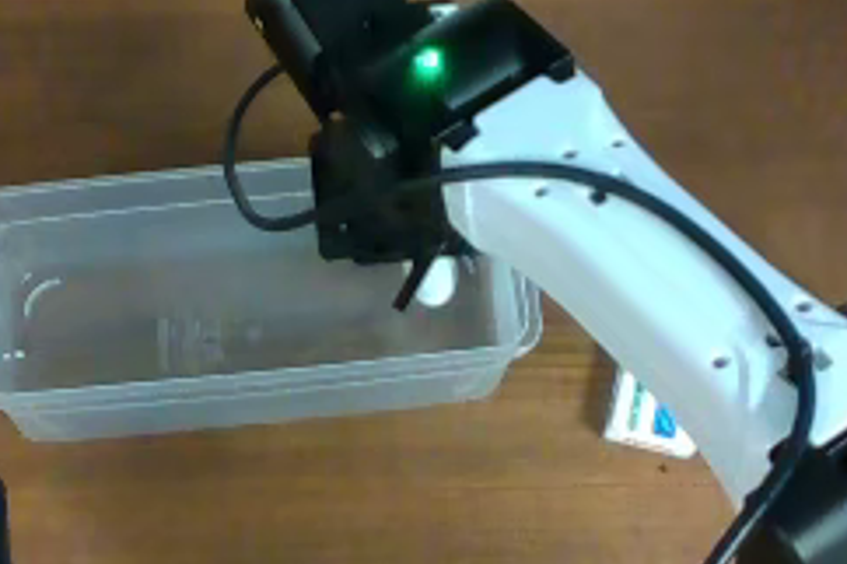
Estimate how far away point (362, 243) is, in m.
0.78
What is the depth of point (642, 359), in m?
0.55
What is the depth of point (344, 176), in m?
0.78
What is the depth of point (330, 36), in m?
0.66
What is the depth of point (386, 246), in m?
0.78
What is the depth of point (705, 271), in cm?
52.9
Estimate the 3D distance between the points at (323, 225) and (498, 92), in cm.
20.8
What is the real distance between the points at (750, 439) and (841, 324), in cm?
5.1
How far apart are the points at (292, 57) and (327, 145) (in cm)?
9.8
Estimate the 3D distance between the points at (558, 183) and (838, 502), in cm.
15.2
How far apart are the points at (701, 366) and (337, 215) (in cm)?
29.7
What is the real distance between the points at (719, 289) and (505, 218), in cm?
8.9
